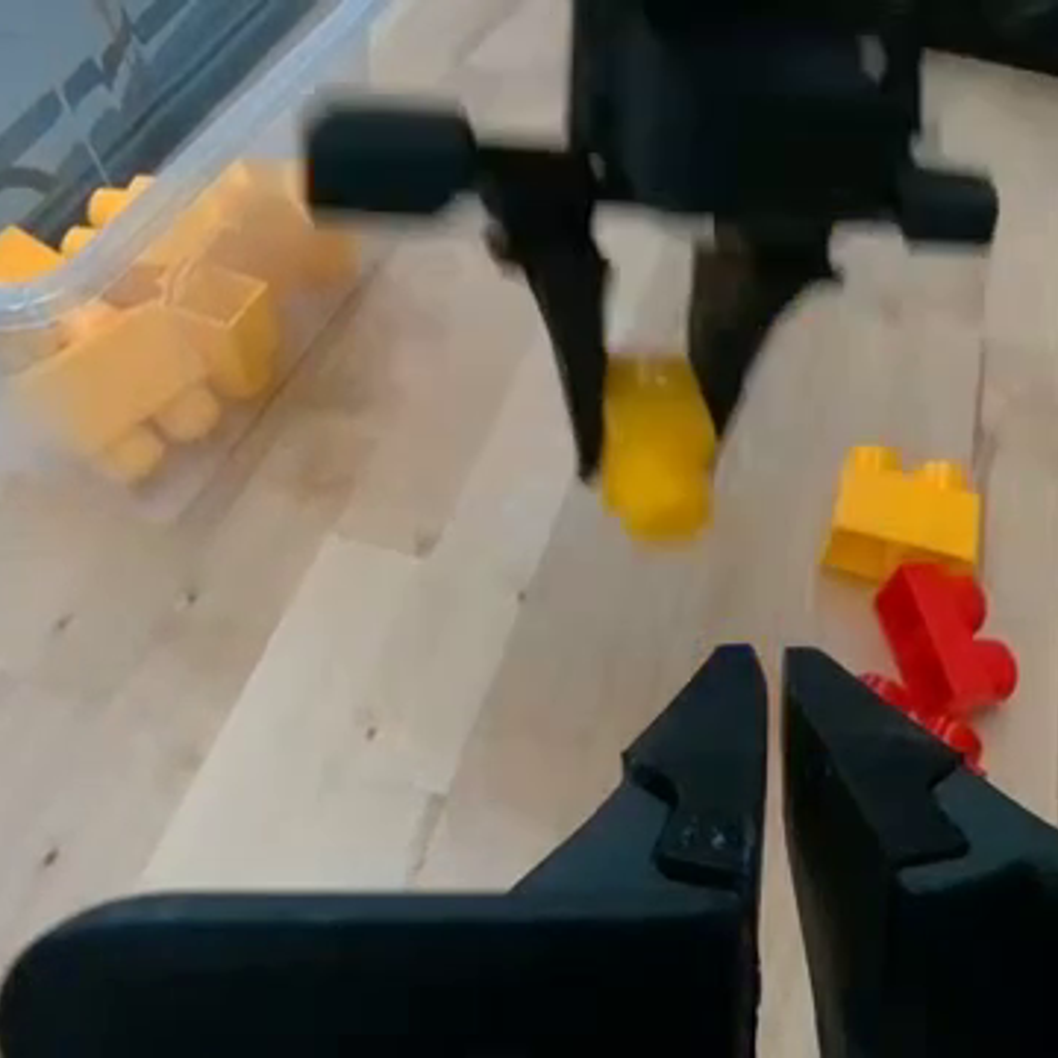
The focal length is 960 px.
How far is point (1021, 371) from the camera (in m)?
0.525
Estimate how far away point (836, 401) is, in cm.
50.1
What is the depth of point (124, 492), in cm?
43.1
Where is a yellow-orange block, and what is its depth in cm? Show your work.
Pixel: (909, 515)
Edges: (834, 504), (981, 536)
Apparent size = sqrt((981 - 834)^2 + (536 - 504)^2) = 150 px
Actual size: about 6.6 cm
Distance = focal length * actual size / apparent size = 960 * 6.6 / 150 = 42.2 cm
